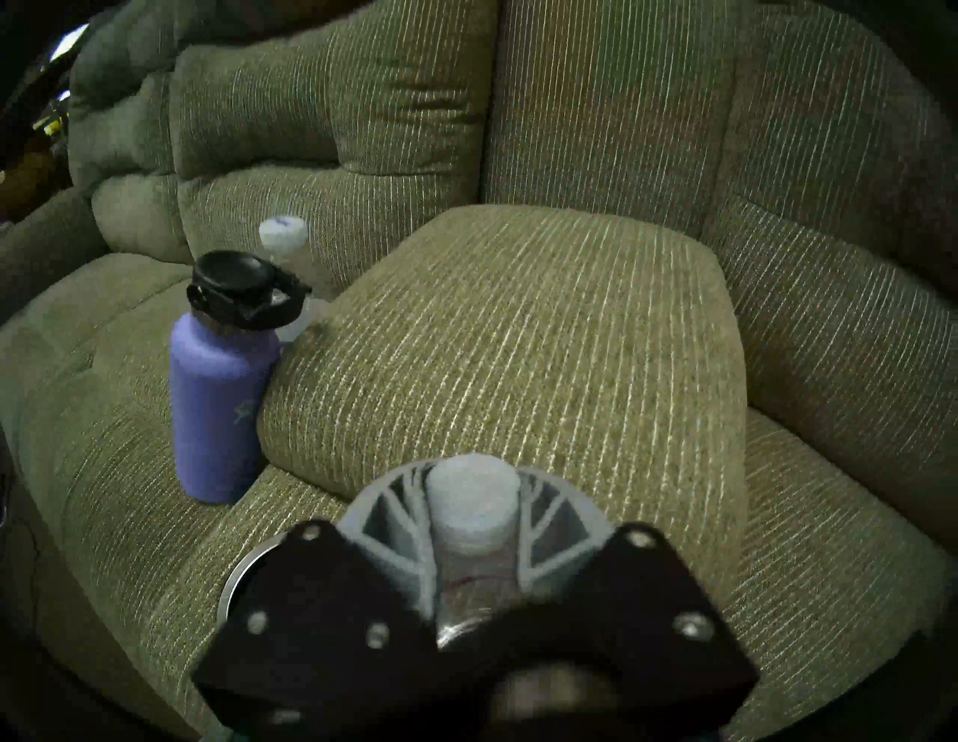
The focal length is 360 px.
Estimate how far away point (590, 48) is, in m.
0.367
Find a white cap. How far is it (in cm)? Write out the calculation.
Location: (473, 488)
Edge pixels: (467, 454), (484, 554)
Size in pixels = √((484 - 467)² + (554 - 454)²) = 101 px
Physical size ≈ 2.9 cm
Distance = focal length · physical size / size in pixels = 360 · 2.9 / 101 = 10.3 cm
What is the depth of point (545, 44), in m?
0.382
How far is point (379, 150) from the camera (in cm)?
41.2
